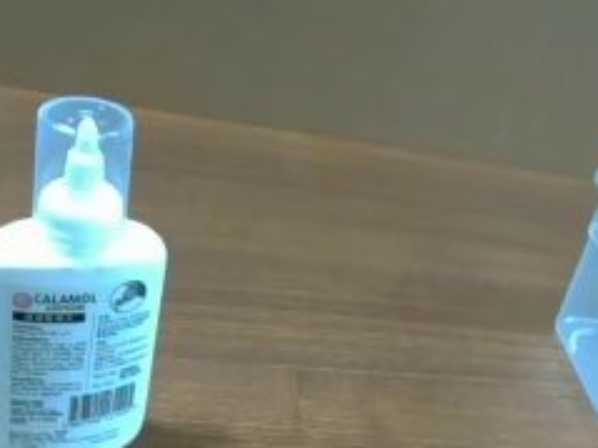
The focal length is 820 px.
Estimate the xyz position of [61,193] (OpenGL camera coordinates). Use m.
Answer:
(-0.075, 0.009, -0.257)

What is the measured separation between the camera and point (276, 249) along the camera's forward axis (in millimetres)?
482

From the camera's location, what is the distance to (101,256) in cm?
26.7

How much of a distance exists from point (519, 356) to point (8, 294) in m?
0.28

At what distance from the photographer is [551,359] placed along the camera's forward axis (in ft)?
1.46

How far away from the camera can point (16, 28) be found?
0.58 meters

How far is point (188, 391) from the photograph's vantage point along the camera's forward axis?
364 millimetres

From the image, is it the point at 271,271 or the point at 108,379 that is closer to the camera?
the point at 108,379

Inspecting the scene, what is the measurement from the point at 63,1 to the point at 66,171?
356 millimetres

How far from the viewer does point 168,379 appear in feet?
1.21

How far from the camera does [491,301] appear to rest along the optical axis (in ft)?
1.58

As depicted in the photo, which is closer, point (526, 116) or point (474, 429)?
point (474, 429)

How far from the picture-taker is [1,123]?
1.798 feet

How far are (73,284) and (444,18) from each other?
413mm

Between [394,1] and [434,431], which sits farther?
[394,1]

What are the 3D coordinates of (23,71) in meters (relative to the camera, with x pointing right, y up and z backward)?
(-0.200, 0.111, -0.593)

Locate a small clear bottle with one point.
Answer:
(68,314)

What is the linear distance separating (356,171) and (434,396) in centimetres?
23.7
